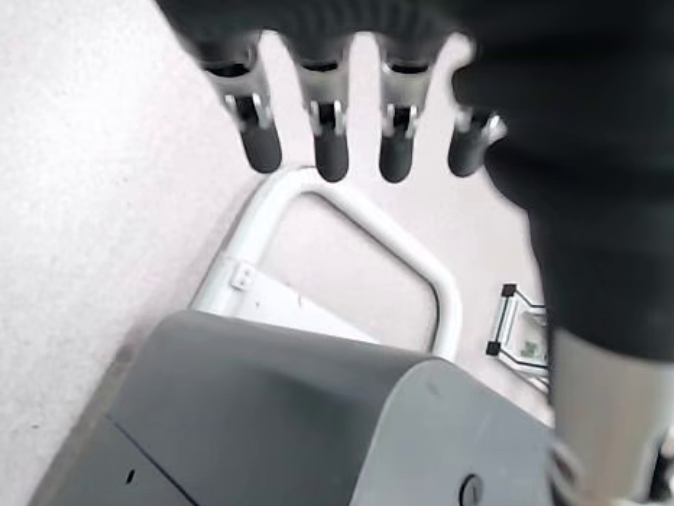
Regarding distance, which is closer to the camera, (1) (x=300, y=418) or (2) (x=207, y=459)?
(1) (x=300, y=418)

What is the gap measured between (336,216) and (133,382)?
1.350 ft

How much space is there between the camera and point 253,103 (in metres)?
0.148

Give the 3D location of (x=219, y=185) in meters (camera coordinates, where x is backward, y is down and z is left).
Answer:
(-0.645, -0.088, 0.157)

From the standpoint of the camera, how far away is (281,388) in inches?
10.66

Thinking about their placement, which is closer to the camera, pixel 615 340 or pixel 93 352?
pixel 615 340

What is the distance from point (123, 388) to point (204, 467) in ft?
0.786

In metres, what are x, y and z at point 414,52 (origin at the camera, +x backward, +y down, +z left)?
(-0.122, -0.051, -0.020)

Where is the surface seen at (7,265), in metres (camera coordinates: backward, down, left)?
(-0.503, 0.016, 0.335)

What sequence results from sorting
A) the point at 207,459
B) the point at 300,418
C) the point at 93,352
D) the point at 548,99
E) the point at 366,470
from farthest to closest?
the point at 93,352, the point at 207,459, the point at 300,418, the point at 366,470, the point at 548,99

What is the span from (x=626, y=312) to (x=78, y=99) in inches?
24.13

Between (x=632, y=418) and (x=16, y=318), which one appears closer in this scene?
(x=632, y=418)

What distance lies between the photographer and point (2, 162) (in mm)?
506

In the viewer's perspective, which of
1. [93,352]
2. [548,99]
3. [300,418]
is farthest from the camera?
[93,352]

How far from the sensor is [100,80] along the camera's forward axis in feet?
1.857

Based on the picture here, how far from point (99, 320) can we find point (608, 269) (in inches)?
23.10

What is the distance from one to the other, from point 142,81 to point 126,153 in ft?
0.296

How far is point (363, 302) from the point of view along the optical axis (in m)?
0.809

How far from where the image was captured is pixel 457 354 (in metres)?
0.997

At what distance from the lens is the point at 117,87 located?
577 millimetres

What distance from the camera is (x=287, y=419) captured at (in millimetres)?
250

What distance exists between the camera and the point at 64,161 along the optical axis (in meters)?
0.539

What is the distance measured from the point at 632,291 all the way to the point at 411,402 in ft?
0.576
